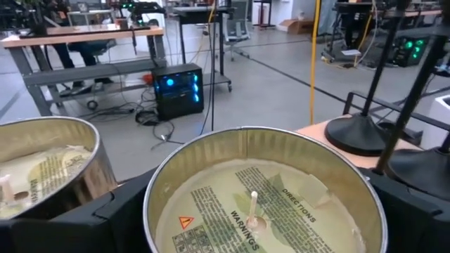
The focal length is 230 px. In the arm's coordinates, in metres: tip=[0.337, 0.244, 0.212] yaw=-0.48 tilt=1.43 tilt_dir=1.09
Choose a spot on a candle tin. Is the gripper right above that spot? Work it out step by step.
Candle tin: at (264, 193)
Going straight down, the gripper lands at: (247, 176)
Gap right in the image ≈ 0.007 m
Gap up in the image ≈ -0.010 m
Image right, in the arm's axes = (cos(yaw), sin(yaw)) = (cos(-0.48), sin(-0.48)) = (0.887, -0.462)
Image up, in the arm's axes = (-sin(yaw), cos(yaw)) = (0.462, 0.887)
Move = gap right · image right + gap up · image up = 0.007 · (0.887, -0.462) + (-0.010) · (0.462, 0.887) = (0.002, -0.012) m
Goal = tip + move = (0.337, 0.244) + (0.002, -0.012) = (0.339, 0.232) m
Distance to move = √(0.002² + (-0.012)²) = 0.012 m
Lined up (within 0.02 m)? 0.012 < 0.02, so yes
